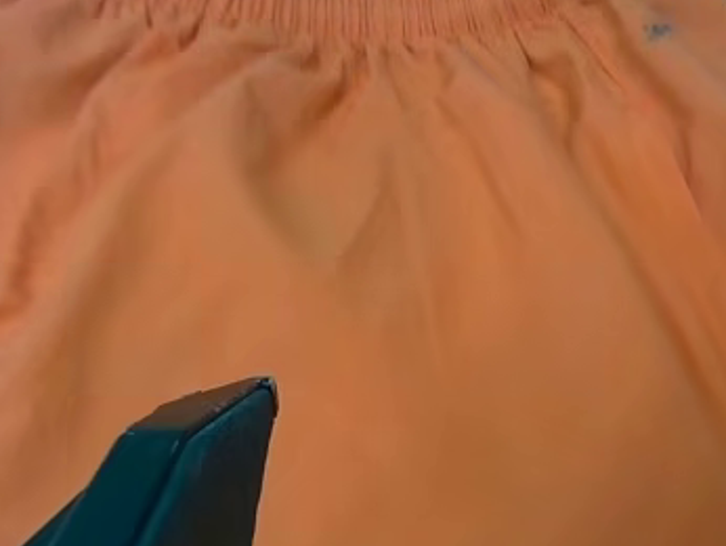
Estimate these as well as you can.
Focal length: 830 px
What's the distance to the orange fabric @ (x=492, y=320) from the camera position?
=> 19.4 cm
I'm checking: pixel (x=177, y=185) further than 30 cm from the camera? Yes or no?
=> no
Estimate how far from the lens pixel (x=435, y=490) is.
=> 17.3 cm
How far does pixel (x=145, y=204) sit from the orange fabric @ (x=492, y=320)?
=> 9.5 cm
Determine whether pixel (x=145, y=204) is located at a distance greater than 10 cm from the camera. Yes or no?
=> yes
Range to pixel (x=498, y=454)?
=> 17.5 cm
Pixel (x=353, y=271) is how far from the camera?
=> 20.5 cm
